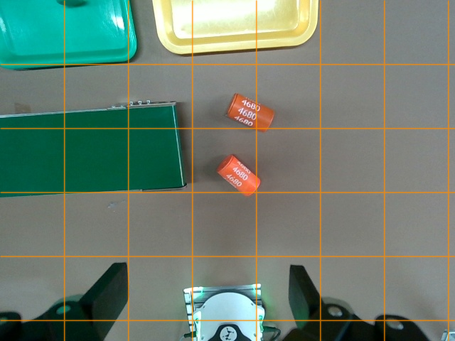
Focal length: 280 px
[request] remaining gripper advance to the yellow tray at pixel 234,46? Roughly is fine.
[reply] The yellow tray at pixel 234,46 is 33cm ahead.
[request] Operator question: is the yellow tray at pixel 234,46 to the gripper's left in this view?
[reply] no
